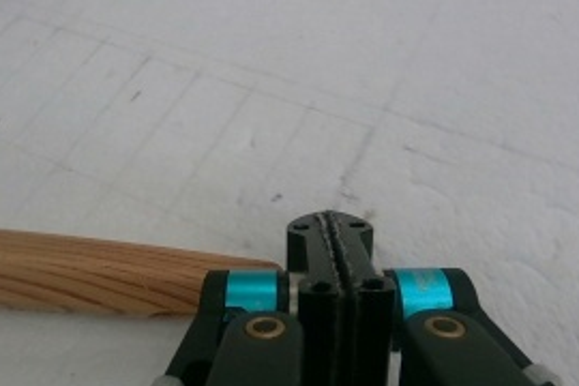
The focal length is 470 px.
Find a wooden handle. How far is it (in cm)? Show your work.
Position in the image: (16, 269)
Opposite edges: (44, 310), (50, 235)
Apparent size = sqrt((50 - 44)^2 + (310 - 235)^2) = 75 px
True size ≈ 1.8 cm
Depth = focal length * true size / apparent size = 470 * 1.8 / 75 = 11.3 cm
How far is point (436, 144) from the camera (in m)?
0.129
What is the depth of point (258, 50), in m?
0.151
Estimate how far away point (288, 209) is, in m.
0.123
